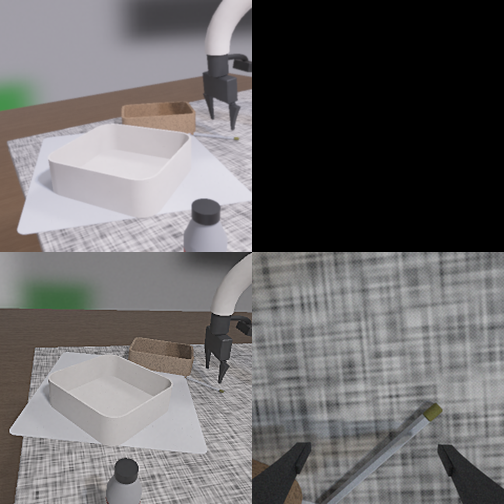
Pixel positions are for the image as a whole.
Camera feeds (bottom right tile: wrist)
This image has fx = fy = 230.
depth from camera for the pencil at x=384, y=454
It's 17 cm away.

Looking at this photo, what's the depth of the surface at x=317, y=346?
Roughly 17 cm.

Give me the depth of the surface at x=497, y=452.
Maybe 17 cm.

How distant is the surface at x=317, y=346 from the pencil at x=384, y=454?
Close to 9 cm.

